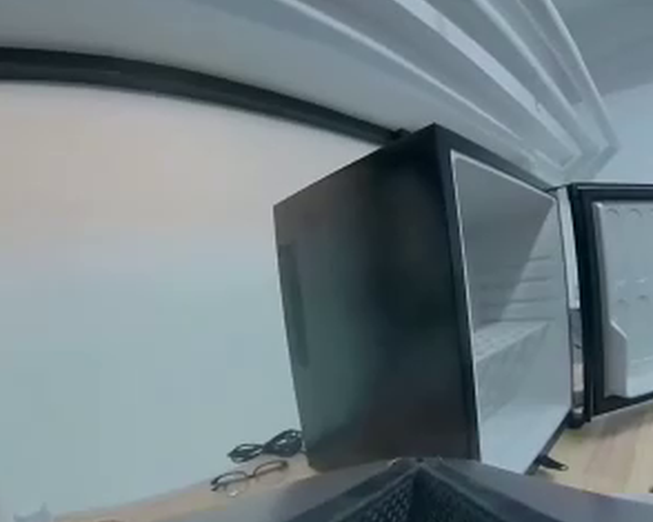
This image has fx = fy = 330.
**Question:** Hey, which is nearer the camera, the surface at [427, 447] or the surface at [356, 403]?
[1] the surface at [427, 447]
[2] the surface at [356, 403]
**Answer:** 1

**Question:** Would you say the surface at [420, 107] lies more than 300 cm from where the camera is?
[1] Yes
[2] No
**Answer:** 2

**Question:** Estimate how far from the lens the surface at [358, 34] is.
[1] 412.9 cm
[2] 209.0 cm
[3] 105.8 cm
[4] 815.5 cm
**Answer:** 3

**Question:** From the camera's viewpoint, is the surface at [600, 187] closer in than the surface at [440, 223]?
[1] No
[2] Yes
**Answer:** 1

